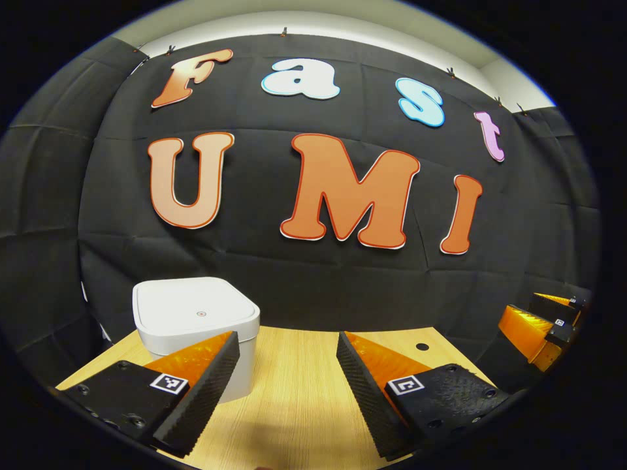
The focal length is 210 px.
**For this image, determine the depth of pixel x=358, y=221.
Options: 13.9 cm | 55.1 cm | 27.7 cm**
55.1 cm

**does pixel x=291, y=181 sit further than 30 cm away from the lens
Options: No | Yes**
Yes

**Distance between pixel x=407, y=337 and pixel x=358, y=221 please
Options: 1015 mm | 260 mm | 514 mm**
514 mm

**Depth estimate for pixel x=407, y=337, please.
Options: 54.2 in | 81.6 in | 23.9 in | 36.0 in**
23.9 in

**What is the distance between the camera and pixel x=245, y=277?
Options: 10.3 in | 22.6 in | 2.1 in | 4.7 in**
22.6 in

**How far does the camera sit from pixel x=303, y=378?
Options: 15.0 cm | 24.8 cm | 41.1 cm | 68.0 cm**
41.1 cm

